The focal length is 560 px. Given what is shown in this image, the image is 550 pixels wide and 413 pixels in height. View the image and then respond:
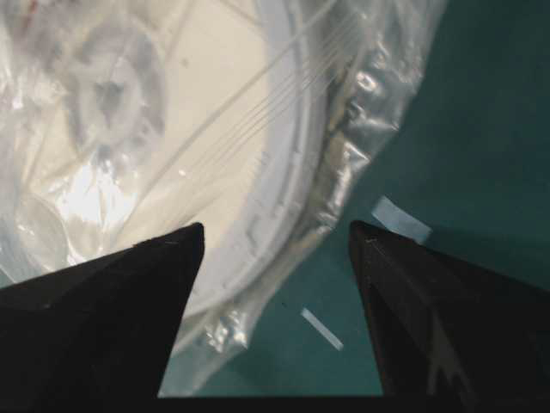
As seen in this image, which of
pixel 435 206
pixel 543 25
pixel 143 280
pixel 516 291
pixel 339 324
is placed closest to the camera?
pixel 516 291

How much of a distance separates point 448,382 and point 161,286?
0.070m

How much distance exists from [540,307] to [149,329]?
0.081 m

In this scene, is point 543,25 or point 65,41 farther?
point 65,41

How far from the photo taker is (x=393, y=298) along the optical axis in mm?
112

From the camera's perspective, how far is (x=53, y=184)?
0.828 ft

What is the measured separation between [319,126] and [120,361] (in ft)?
0.318

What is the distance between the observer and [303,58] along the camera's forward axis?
0.178 m

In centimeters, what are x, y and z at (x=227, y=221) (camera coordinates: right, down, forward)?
(-1.6, 0.2, 20.2)

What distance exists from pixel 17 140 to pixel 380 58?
180 mm

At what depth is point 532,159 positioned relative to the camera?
149 mm

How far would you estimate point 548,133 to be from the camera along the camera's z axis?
14.6 centimetres

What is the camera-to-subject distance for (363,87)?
17.1 centimetres

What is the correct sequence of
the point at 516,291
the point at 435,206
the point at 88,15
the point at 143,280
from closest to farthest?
the point at 516,291, the point at 143,280, the point at 435,206, the point at 88,15

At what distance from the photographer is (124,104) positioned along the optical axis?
222 mm

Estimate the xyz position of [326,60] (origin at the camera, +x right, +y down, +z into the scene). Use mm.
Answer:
(17, -48, 175)

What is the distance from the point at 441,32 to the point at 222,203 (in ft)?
0.303

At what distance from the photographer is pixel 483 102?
153 mm

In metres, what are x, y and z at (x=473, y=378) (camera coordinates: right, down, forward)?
(0.027, 0.022, 0.076)

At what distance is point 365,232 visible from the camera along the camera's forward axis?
0.447 feet

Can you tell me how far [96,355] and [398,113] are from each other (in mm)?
111

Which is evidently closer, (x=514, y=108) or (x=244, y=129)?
(x=514, y=108)

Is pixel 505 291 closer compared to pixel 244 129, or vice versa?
pixel 505 291
